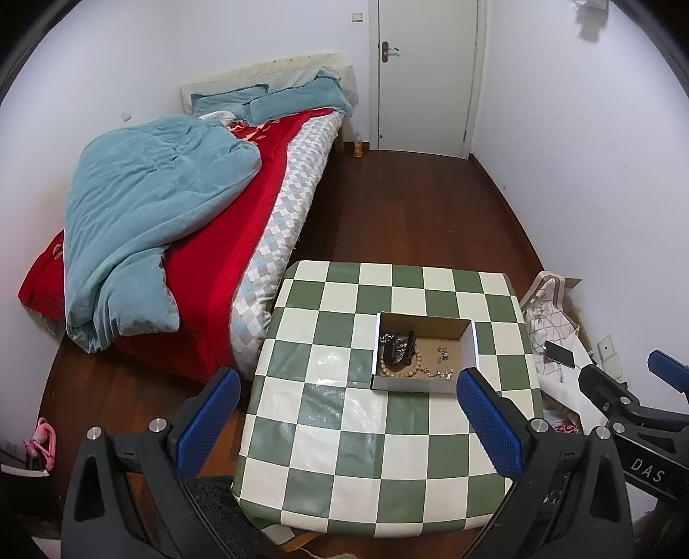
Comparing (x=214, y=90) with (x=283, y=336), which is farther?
(x=214, y=90)

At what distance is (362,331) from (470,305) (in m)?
0.25

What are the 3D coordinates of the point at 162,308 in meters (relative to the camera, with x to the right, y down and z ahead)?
(-0.389, 0.035, 0.462)

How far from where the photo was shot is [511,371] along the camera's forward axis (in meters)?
0.44

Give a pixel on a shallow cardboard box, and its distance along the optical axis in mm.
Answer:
(470,344), 432 mm

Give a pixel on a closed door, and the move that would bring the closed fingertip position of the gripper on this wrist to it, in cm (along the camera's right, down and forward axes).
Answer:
(426, 73), offset (63.7, -177.7, 136.3)

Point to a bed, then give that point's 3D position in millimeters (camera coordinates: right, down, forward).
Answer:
(267, 206), at (-241, -259, 750)

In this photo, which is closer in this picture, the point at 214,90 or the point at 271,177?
the point at 271,177

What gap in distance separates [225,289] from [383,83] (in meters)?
2.08

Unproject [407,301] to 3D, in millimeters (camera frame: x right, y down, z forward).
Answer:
(132, 21, 562)

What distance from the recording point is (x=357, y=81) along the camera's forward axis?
1.63 meters

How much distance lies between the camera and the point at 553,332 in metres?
0.75

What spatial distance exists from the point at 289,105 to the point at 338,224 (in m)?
1.00

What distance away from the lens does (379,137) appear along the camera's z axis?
6.694ft

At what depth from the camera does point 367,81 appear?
5.336 ft

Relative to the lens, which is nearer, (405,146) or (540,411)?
(540,411)

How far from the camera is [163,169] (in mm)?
695

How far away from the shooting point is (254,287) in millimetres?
582

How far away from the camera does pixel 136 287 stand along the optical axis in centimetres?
44.3

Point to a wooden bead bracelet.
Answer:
[402,370]

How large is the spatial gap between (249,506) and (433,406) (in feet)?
1.20
